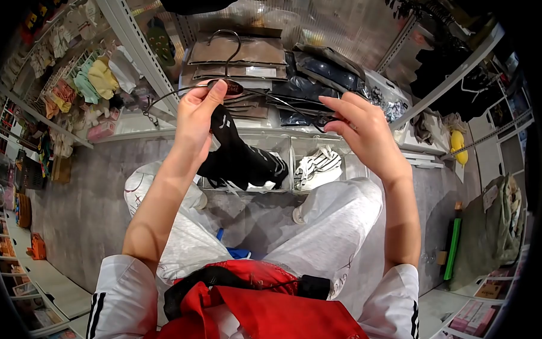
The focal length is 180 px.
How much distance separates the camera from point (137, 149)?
32.20 inches

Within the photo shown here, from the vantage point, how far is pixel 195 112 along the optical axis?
19.8cm

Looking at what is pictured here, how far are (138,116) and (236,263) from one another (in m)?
0.854

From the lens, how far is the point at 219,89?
194 millimetres

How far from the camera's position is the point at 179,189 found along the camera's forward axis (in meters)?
0.234

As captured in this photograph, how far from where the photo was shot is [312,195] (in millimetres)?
583

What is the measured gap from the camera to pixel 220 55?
1.596ft

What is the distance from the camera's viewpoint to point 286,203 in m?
0.839

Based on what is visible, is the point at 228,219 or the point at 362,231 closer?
the point at 362,231

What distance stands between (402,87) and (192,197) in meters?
1.183

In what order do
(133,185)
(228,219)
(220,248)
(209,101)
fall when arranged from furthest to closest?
1. (228,219)
2. (220,248)
3. (133,185)
4. (209,101)

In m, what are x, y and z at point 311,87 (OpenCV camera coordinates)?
(0.147, -0.289, 0.601)

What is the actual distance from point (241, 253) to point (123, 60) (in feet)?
2.470

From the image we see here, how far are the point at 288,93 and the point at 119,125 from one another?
2.834ft

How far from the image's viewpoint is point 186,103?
209 millimetres

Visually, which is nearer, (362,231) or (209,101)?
(209,101)

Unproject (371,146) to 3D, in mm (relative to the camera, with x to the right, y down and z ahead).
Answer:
(114, -26, 186)

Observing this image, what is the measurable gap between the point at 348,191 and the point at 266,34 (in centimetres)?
60.7

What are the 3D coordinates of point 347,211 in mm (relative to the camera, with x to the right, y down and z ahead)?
(174, 94, 385)

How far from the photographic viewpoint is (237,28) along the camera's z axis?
532mm

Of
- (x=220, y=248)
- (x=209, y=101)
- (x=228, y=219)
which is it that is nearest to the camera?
(x=209, y=101)

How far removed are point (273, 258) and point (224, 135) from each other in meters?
0.347

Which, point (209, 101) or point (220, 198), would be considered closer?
point (209, 101)
